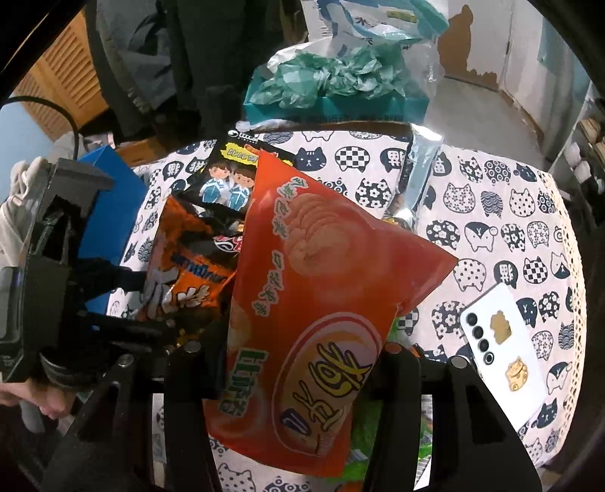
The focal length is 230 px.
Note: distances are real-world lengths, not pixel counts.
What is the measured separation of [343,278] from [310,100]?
31.7cm

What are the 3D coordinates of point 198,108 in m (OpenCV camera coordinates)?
(-0.186, -0.270, 0.379)

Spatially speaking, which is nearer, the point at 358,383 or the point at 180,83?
the point at 358,383

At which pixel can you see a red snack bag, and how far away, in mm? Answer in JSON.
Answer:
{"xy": [321, 303], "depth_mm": 76}

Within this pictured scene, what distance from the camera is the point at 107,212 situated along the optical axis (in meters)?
0.240

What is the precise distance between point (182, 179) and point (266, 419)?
299mm

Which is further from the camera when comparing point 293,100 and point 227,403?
point 293,100

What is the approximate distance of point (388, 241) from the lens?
0.079m

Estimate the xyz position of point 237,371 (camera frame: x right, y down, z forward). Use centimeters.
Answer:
(-2.0, 4.6, 7.5)

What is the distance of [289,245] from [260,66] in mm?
536

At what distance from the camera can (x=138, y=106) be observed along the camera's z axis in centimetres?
46.1

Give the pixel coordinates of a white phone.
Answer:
[503,352]

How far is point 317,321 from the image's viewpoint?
0.249 feet

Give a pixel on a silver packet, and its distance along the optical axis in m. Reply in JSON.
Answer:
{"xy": [422, 170], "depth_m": 0.207}

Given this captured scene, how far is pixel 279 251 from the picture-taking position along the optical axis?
0.078 metres

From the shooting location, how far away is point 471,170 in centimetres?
21.3

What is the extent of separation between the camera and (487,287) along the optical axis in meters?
0.172

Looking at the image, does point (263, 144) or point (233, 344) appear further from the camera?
point (263, 144)

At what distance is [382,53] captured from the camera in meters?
0.250

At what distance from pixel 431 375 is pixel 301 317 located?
54 millimetres
